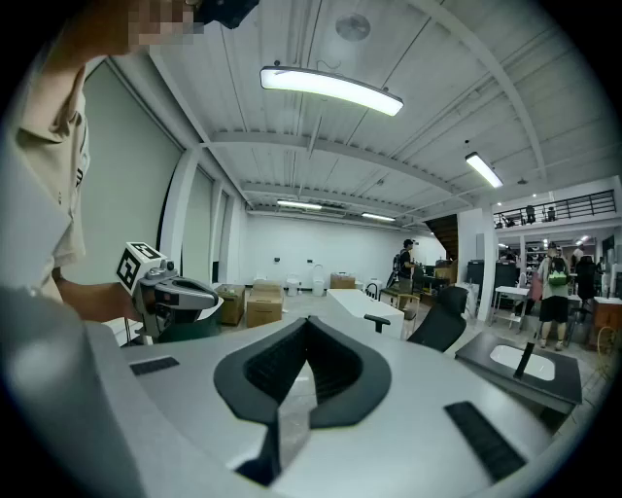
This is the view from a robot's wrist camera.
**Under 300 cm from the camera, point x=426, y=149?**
yes

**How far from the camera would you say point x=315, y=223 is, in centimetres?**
About 519.8 cm from the camera.

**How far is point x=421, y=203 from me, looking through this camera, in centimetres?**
I'd say 366.1 cm.

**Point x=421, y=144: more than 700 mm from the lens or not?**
yes

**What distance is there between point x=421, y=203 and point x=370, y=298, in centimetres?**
It comes to 327.1 cm.

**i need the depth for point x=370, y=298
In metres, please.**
That's 2.561 m.

